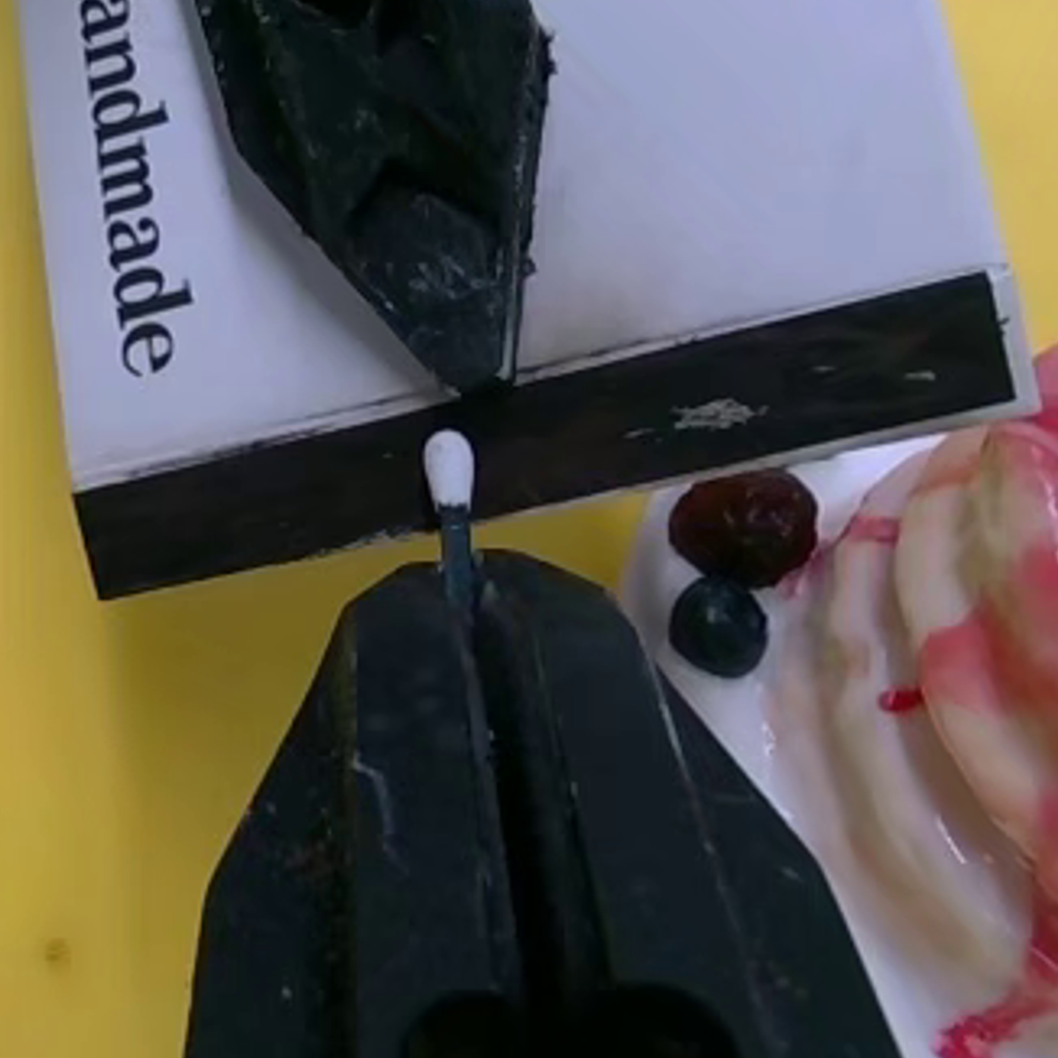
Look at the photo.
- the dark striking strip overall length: 3.2 inches
